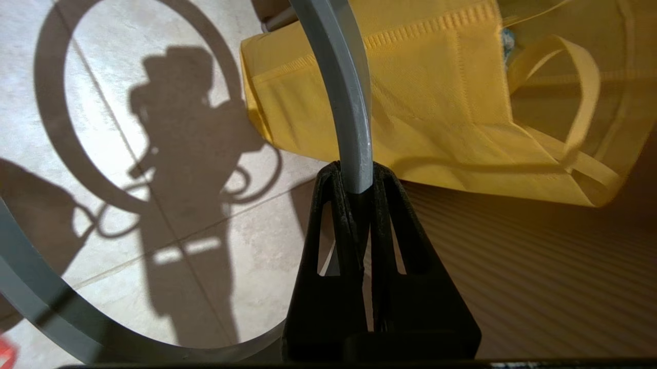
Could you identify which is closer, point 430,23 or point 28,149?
point 430,23

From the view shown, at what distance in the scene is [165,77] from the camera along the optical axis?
1.351 ft

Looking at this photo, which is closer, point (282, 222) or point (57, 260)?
point (57, 260)

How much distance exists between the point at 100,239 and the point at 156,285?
9.9cm

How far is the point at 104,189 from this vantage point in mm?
409

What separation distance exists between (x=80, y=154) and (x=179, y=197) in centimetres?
12.2

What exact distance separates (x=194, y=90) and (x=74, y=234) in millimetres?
235

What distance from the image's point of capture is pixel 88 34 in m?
0.37

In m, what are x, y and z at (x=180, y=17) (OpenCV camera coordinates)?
(-0.183, -0.209, 0.404)

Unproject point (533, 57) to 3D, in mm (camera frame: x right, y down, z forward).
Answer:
(176, -111, 280)

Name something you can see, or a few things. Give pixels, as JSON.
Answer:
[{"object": "grey hoop", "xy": [349, 102]}]

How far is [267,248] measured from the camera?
533 mm

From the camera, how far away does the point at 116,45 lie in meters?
0.38

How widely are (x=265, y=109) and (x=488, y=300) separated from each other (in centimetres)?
33.0

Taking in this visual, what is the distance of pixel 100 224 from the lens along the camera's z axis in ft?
1.37

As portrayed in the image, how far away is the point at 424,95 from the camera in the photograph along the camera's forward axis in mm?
222

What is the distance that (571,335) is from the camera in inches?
9.52

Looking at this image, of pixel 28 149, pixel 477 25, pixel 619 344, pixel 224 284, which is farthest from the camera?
pixel 224 284
